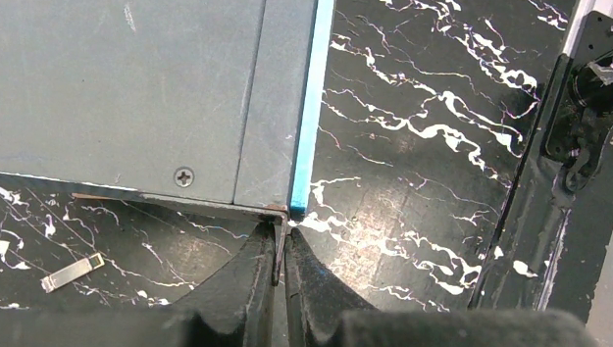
### Report the point-to-point distance between pixel <517, 48> and pixel <492, 188>. (in centimeters)
Around 17.5 cm

### Report the point-to-point distance between pixel <352, 63> and pixel <201, 189>. (in centimeters)
Around 39.4 cm

### Report the point-to-point distance between pixel <438, 154> and pixel <378, 291>. (in centimeters)
Around 16.3 cm

### If I'm looking through this camera, how far away is pixel <130, 210> (centimeters)?
Around 41.0 cm

### what is distance of pixel <201, 189> to the camera
(in centimeters)
Around 11.3 cm

### What is the depth value of pixel <378, 291> (centimeters)?
Around 43.2 cm

### Looking at this photo, what's the depth of pixel <352, 63> (centimeters)?
Around 47.7 cm

### What's the camera depth reading for pixel <492, 188> (centimeters)?
Around 47.4 cm

